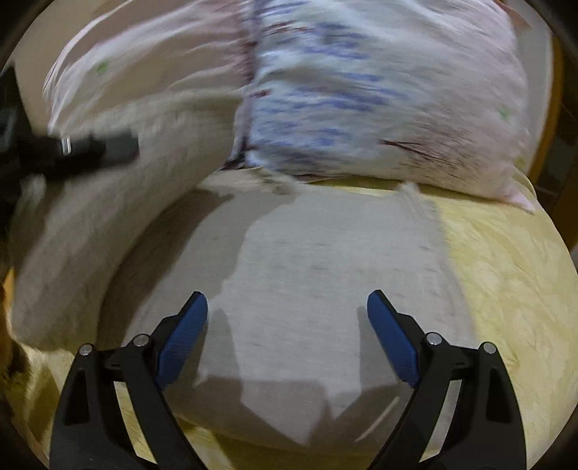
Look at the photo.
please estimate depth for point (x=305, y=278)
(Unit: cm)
I'd estimate 14.3 cm.
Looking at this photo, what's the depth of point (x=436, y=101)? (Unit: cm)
15.1 cm or so.
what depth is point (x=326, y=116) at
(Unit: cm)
Roughly 19.3 cm.
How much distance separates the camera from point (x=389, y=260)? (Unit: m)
0.144 m or so.
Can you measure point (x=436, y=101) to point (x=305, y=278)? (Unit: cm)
Around 21.0 cm, point to point.
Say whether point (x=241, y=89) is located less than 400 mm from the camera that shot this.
yes
